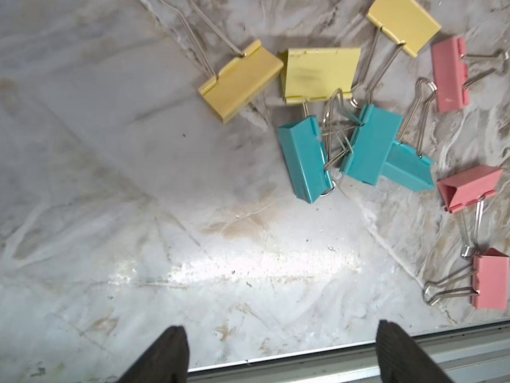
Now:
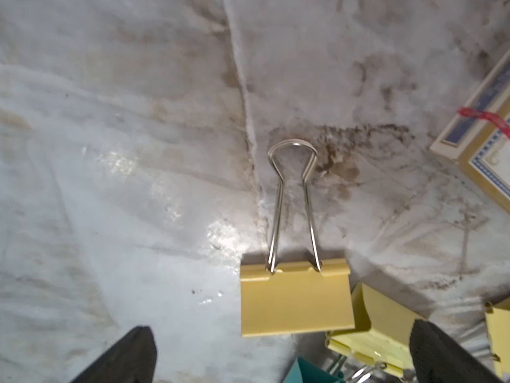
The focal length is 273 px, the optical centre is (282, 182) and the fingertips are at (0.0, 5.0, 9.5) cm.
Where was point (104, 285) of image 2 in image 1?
[125, 170]
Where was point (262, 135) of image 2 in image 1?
out of view
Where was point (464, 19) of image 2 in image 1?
out of view
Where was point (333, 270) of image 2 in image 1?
[251, 48]
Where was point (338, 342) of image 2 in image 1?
[292, 97]
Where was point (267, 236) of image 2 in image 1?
[199, 60]
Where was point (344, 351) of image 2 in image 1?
[301, 100]
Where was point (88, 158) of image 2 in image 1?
[59, 79]
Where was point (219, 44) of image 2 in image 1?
out of view
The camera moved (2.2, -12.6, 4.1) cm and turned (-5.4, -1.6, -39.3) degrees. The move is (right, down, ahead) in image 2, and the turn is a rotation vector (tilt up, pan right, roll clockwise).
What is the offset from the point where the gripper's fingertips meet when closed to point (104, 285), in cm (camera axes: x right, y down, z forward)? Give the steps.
Match in image 1: (125, 170)
Lens distortion: small
Without the rotation = (125, 170) rotated by (5.4, 1.6, 39.3) degrees = (182, 51)
Disparity in y = 51 - 285 = -234 px
Pixels from centre = 51 - 182 = -131 px
Depth = (focal length * move down - pixels from centre * move ahead) / disparity = (273 * (-12.6) - (-131) * 4.1) / (-234) = (-3439.8 - (-537.1)) / (-234) = -2902.7 / (-234) = 12.4 cm
Right of the camera: about -8.1 cm
Down from the camera: about 4.3 cm
Offset = (right, down, depth) - fingertips = (-8.1, 4.3, 12.4) - (0.0, 5.0, 9.5) = (-8.1, -0.7, 2.9) cm
If I closed now, would that point be between the fingertips? no
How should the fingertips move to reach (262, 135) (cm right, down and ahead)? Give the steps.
Match in image 1: out of view, so can't triangulate
Depth by eye: about 11.0 cm
Right of the camera = (x - centre x) * depth / focal length = (262 - 282) * 11.0 / 273 = -0.8 cm
Down from the camera = (y - centre y) * depth / focal length = (135 - 182) * 11.0 / 273 = -1.9 cm
Offset = (right, down, depth) - fingertips = (-0.8, -1.9, 11.0) - (0.0, 5.0, 9.5) = (-0.8, -6.9, 1.5) cm
If I closed now, would that point be between the fingertips? no
